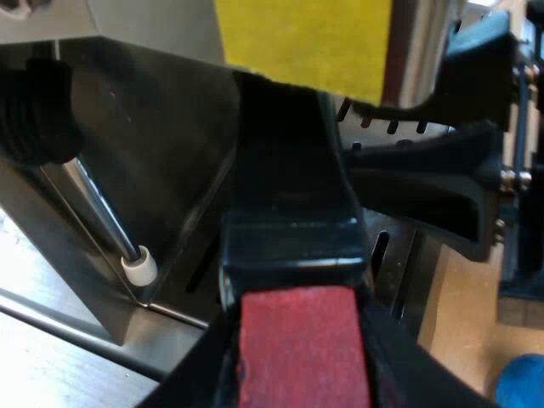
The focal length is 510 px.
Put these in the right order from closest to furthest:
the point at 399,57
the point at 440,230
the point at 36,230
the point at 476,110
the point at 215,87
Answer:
the point at 399,57, the point at 36,230, the point at 440,230, the point at 476,110, the point at 215,87

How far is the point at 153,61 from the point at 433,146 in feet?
0.366

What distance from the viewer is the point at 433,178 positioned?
18.5 cm

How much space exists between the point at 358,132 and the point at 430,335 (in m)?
0.123

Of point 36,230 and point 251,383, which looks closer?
point 251,383

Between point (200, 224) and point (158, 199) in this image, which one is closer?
point (158, 199)

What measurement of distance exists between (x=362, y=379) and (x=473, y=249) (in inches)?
5.28

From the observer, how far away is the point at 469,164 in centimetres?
17.8

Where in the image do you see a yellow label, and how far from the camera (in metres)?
(306, 38), 0.074 metres

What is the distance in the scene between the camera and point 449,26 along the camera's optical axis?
0.070 m

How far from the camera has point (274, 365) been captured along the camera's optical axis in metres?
0.078

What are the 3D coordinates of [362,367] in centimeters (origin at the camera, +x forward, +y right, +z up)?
(7.8, 1.3, -2.3)

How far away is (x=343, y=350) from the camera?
80mm

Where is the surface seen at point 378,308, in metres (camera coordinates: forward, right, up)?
(0.102, 0.020, -0.018)

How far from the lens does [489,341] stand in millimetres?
285

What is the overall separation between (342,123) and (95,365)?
0.187 meters

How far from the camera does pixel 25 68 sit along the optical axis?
144mm

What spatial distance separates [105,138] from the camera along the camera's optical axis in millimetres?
187
